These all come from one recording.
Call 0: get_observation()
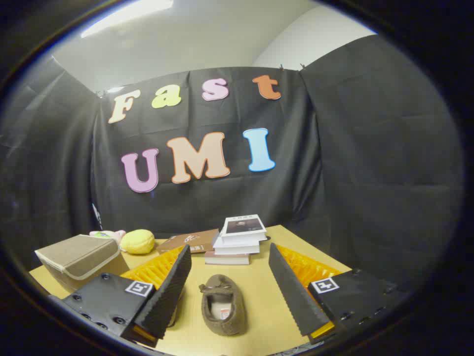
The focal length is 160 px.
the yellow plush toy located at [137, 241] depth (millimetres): 555
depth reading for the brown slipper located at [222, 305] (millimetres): 243
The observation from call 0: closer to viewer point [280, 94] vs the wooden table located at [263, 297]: wooden table located at [263, 297]
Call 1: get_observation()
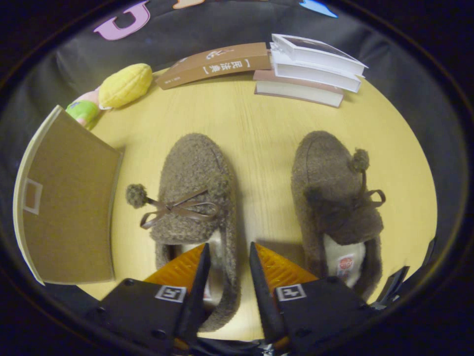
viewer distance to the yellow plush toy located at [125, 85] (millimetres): 258
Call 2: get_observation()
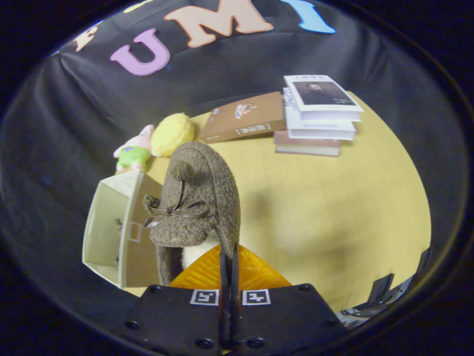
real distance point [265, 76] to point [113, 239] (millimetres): 913
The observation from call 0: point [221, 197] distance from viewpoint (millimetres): 1014
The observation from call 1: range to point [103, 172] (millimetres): 197
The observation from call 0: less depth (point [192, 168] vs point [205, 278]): point [205, 278]
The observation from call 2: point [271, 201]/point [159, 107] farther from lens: point [159, 107]
